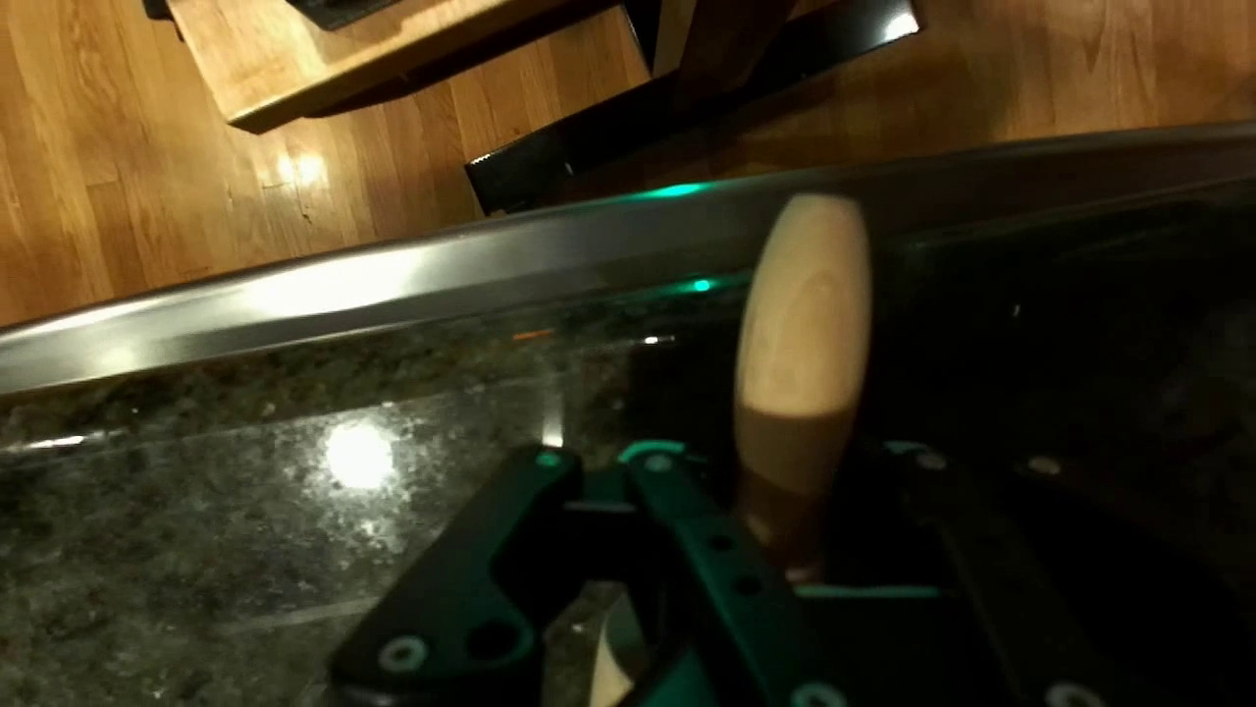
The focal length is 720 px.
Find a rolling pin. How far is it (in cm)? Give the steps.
Pixel: (809, 302)
Endpoints: (735, 374), (859, 397)
Size in pixels = sqrt((859 - 735)^2 + (397 - 374)^2) = 126 px
Real size: about 2.2 cm
Depth = focal length * real size / size in pixels = 720 * 2.2 / 126 = 12.6 cm
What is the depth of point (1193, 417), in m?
0.180
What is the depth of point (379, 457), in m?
0.180
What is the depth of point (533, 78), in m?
1.072
